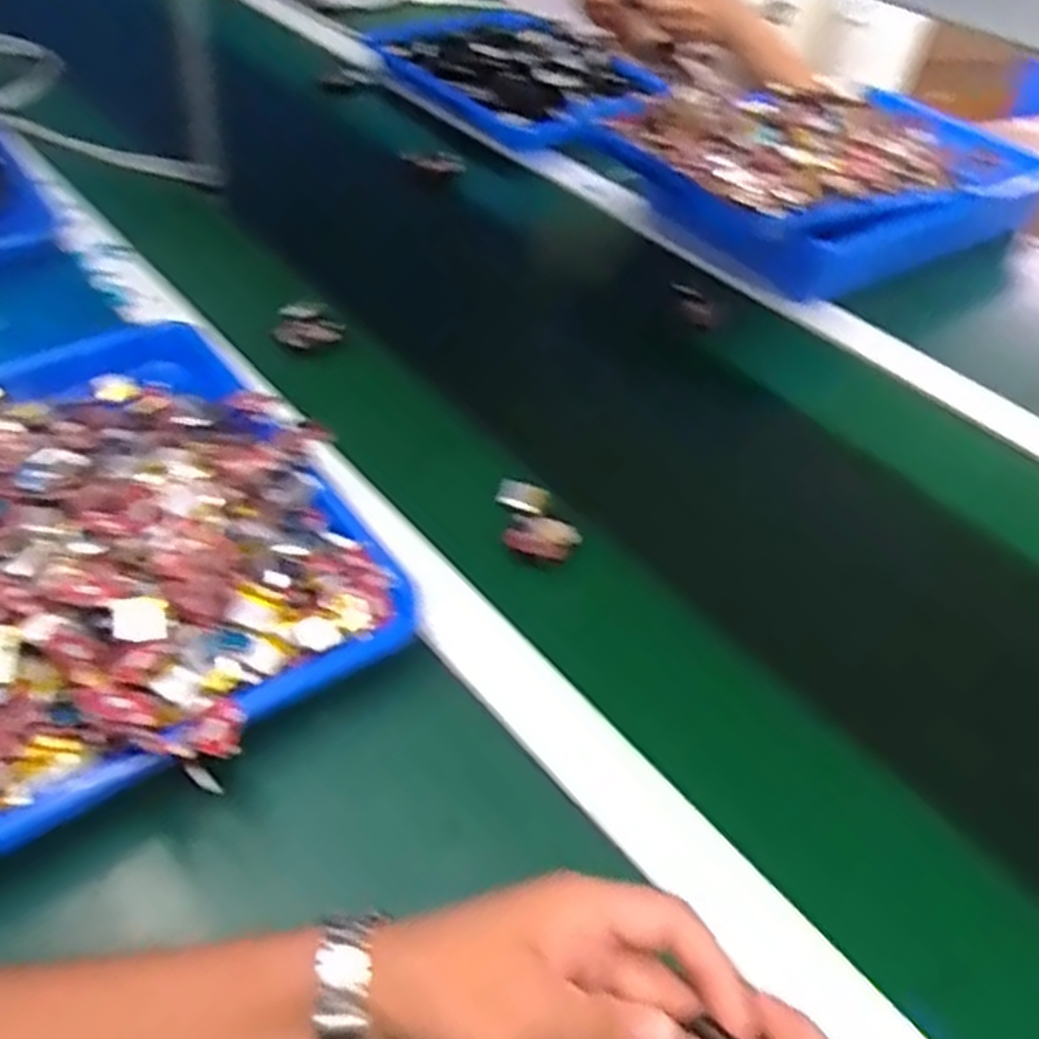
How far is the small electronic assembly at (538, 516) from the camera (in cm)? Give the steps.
Edges: (502, 480), (565, 562)
True span ≈ 6.4 cm
Span in the image = sqrt((565 - 502)^2 + (562 - 480)^2) = 103 px
Focal length ≈ 1010 px
Depth = focal length * true span / span in the image = 1010 * 6.4 / 103 = 62.8 cm
